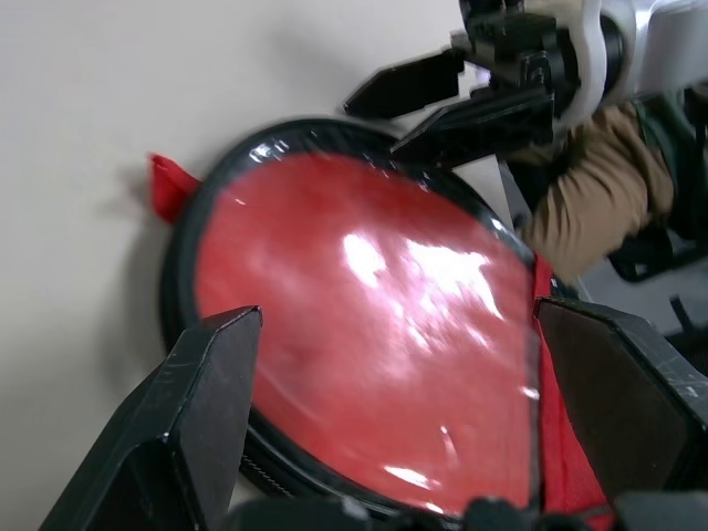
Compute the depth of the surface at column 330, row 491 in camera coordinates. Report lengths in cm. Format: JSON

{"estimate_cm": 12.1}

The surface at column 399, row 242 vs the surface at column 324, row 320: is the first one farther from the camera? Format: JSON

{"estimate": true}

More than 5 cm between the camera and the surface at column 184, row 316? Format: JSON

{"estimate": true}

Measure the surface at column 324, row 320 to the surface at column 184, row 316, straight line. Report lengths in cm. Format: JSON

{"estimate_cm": 5.3}

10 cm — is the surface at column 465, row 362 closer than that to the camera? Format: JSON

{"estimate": false}

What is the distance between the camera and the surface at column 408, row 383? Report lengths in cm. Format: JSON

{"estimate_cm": 16.5}

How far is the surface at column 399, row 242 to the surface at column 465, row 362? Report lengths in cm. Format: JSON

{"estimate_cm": 5.9}

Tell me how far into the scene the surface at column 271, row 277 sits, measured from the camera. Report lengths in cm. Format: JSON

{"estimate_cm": 15.7}

